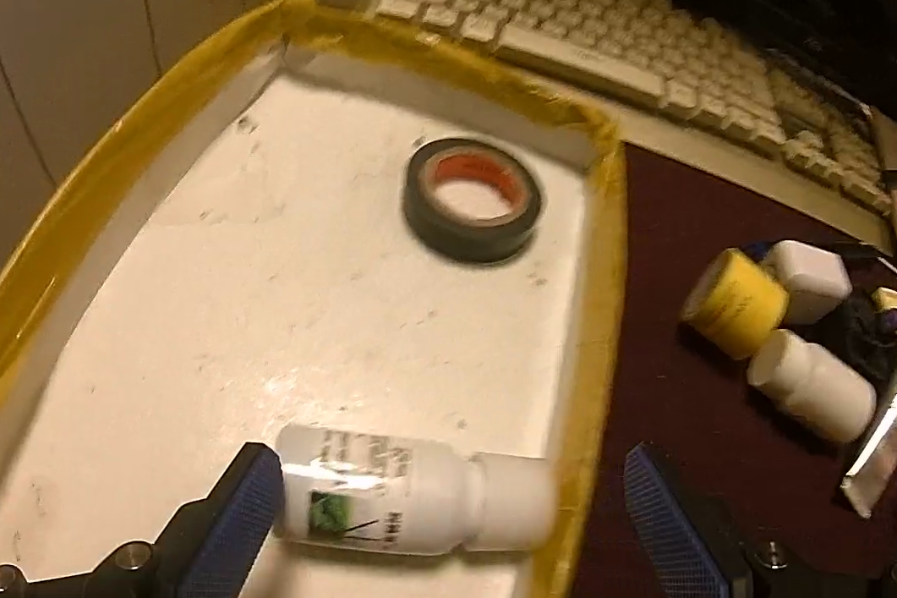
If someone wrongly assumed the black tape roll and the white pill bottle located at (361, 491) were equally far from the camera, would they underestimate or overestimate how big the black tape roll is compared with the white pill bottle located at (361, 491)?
underestimate
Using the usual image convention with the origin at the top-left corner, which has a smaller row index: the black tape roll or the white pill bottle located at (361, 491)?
the black tape roll
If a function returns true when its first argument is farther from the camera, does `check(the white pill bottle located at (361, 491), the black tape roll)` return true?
no
